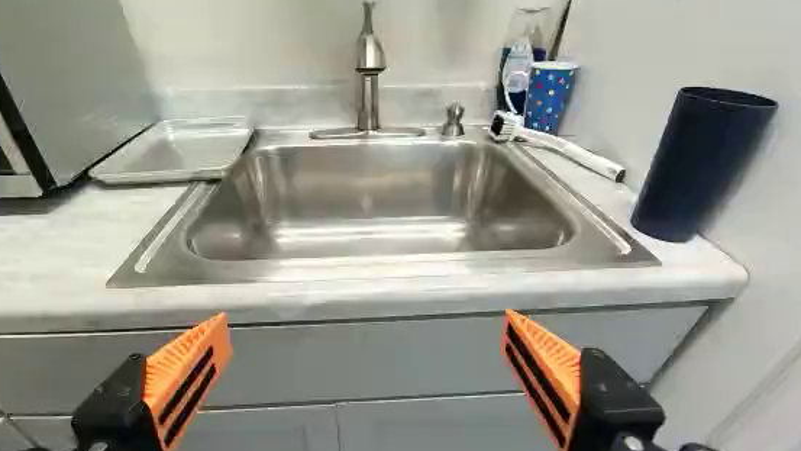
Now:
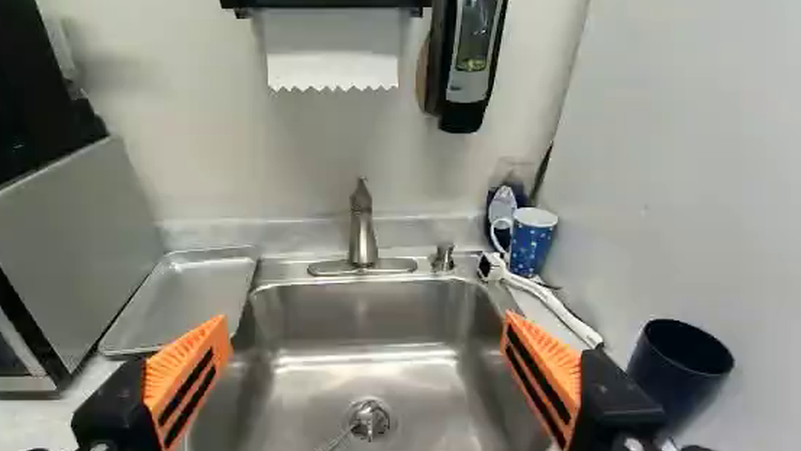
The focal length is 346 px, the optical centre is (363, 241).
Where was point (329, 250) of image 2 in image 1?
[331, 121]
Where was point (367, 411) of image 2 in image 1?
hidden
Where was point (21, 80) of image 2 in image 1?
out of view
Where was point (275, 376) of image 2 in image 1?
[277, 243]
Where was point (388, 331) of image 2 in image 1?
[394, 204]
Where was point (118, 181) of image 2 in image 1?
[107, 15]
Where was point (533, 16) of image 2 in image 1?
out of view
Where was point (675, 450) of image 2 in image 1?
[706, 241]
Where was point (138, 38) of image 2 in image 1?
out of view
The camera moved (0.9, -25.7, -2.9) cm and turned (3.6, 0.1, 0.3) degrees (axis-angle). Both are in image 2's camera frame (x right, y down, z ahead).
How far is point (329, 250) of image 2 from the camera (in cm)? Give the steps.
Match in image 1: (331, 121)
Lens distortion: small
With the camera's turn undone = (331, 121) rotated by (-3.6, -0.1, -0.3) degrees = (330, 145)
Parallax in y = 145 - 250 = -105 px
Pixels from centre = 145 - 241 = -96 px
Depth = (focal length × move down - pixels from centre × move ahead) / parallax = (346 × (-25.7) - (-96) × (-2.9)) / (-105) = (-8892.2 - 278.4) / (-105) = -9170.6 / (-105) = 87.3 cm
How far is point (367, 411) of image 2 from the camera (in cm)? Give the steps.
Match in image 1: hidden, so can't triangulate
Depth ≈ 74.7 cm
